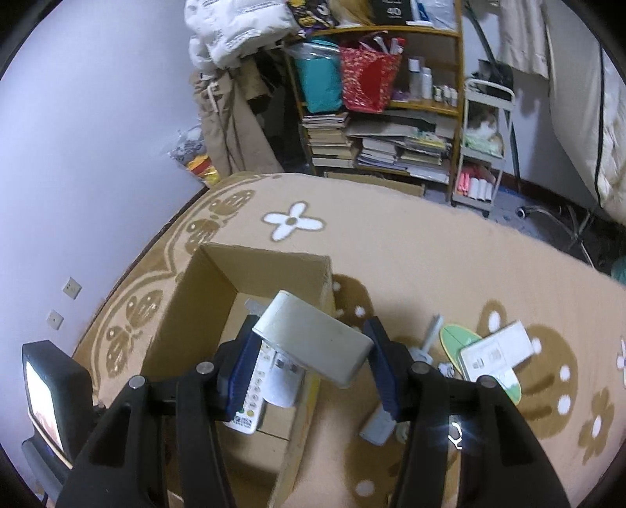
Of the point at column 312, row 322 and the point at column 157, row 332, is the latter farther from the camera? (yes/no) yes
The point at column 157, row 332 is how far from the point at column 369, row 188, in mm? approximately 400 millimetres
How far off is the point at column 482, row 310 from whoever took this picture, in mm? approximately 245 millimetres
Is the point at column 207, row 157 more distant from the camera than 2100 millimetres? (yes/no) no
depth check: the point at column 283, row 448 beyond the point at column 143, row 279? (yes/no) no
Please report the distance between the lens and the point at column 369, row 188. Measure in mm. approximately 424 millimetres
